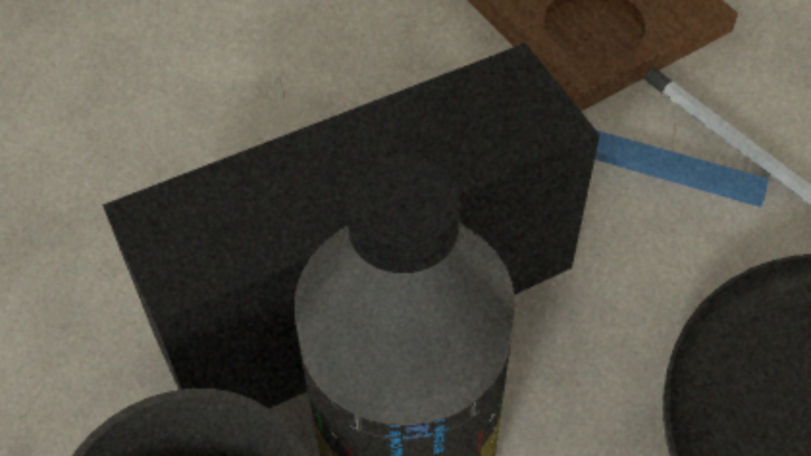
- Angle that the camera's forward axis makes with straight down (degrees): 36
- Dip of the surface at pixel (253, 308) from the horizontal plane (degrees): 90
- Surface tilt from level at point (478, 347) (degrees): 59
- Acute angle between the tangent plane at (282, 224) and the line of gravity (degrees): 90
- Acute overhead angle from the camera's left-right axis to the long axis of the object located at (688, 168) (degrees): 21
